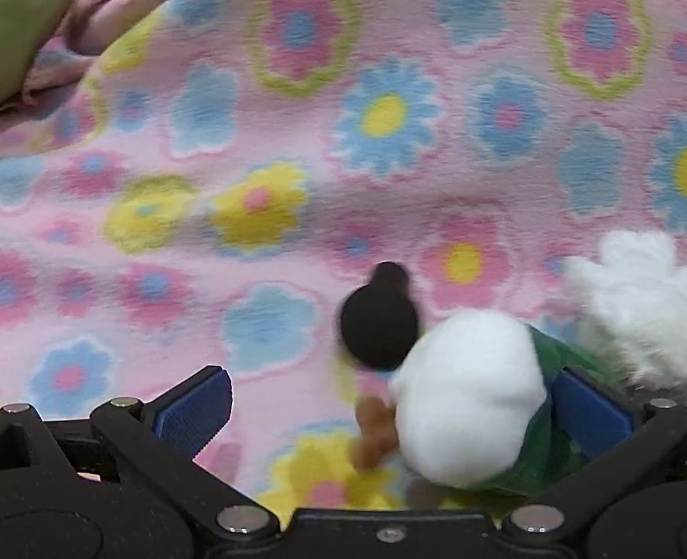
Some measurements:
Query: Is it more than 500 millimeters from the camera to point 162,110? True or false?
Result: false
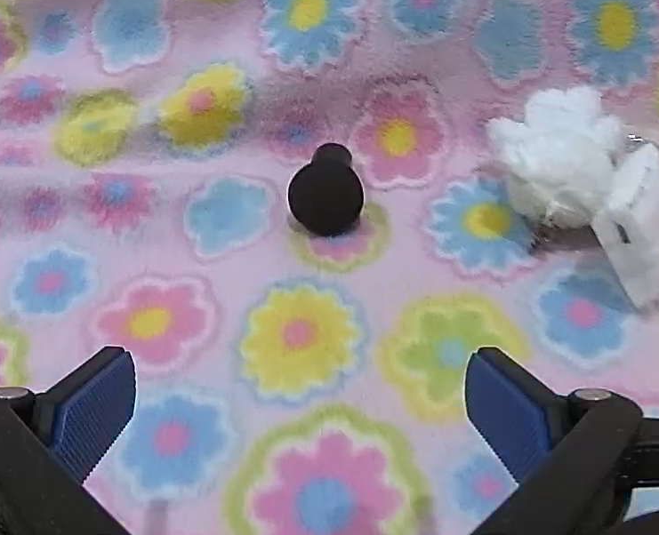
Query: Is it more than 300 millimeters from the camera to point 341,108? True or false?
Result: true
